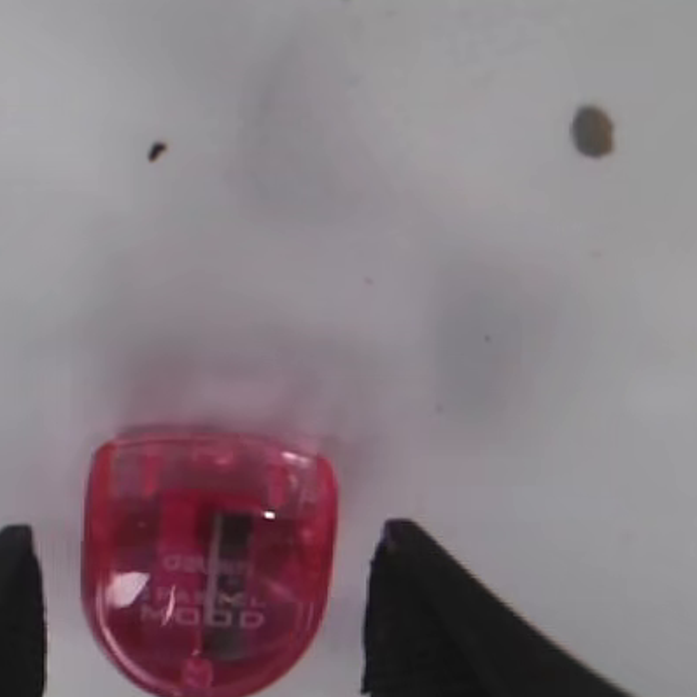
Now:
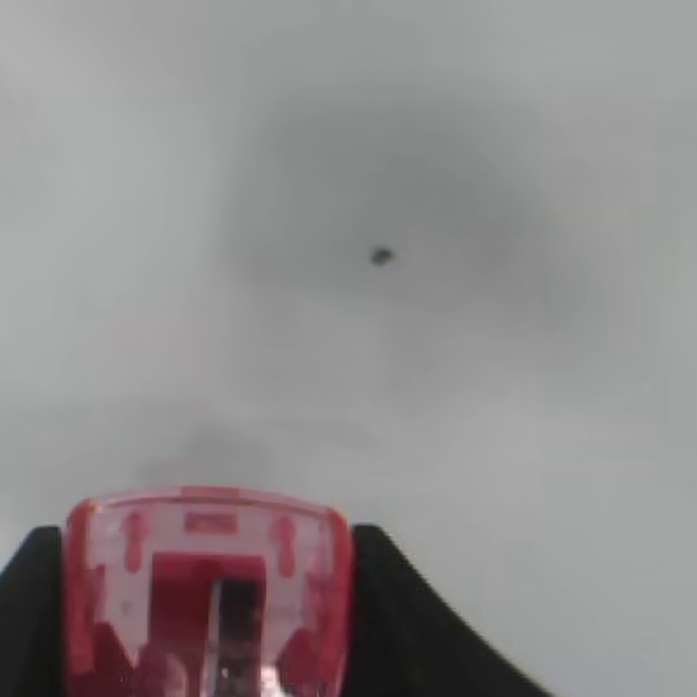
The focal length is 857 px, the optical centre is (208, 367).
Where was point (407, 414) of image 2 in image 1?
[214, 312]
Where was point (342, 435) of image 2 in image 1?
[155, 360]
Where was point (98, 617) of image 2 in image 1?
moved
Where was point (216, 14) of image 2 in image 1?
out of view
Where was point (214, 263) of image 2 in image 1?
out of view
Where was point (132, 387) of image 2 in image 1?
out of view
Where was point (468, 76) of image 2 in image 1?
out of view
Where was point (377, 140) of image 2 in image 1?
[25, 10]
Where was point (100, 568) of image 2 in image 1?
moved
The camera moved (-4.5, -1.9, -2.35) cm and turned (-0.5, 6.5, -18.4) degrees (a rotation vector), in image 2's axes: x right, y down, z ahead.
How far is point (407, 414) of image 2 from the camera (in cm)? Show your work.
In image 1: (214, 312)
Lens distortion: small
Without the rotation = (214, 312) rotated by (0.5, -6.5, 18.4) degrees = (136, 294)
Parallax in x = 136 - 407 = -271 px
Pixels from centre = 136 - 208 = -72 px
Depth = (focal length * move right - pixels from centre * move ahead) / parallax = (857 * (-4.5) - (-72) * (-2.35)) / (-271) = (-3856.5 - 169.2) / (-271) = -4025.7 / (-271) = 14.9 cm
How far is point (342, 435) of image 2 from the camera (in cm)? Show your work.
In image 1: (155, 360)
Lens distortion: small
Without the rotation = (155, 360) rotated by (0.5, -6.5, 18.4) degrees = (64, 320)
Parallax in x = 64 - 342 = -278 px
Pixels from centre = 64 - 208 = -144 px
Depth = (focal length * move right - pixels from centre * move ahead) / parallax = (857 * (-4.5) - (-144) * (-2.35)) / (-278) = (-3856.5 - 338.4) / (-278) = -4194.9 / (-278) = 15.1 cm
